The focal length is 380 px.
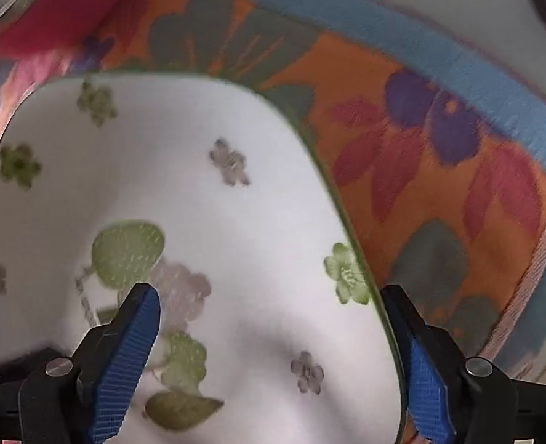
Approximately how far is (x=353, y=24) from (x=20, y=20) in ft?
0.45

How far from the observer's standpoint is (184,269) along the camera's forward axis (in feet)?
0.48

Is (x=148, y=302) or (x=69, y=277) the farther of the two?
(x=69, y=277)

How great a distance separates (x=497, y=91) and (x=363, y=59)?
0.183 ft

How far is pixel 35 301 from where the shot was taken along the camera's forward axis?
0.15 meters

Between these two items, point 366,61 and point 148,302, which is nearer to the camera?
point 148,302

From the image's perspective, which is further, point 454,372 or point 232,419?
point 232,419

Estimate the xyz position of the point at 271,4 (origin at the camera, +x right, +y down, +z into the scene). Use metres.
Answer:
(0.000, -0.093, 0.143)

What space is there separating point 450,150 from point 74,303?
173mm

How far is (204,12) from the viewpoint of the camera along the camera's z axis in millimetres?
150

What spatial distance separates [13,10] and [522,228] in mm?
213

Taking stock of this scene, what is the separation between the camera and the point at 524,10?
0.12 m

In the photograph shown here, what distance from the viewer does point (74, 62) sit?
0.534ft

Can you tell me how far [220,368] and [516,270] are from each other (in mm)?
122

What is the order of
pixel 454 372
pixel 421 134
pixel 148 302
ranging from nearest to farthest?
pixel 454 372 → pixel 148 302 → pixel 421 134

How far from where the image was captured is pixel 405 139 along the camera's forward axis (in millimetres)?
133

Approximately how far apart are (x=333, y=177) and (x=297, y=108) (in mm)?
30

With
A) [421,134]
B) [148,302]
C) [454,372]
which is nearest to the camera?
[454,372]

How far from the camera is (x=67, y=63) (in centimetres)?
16.4

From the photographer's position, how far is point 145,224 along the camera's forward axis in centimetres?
14.9

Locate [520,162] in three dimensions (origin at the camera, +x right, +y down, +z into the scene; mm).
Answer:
(95, -20, 122)

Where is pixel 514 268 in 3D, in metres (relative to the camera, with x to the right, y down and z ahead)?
(0.091, 0.020, 0.123)

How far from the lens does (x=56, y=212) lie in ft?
0.49
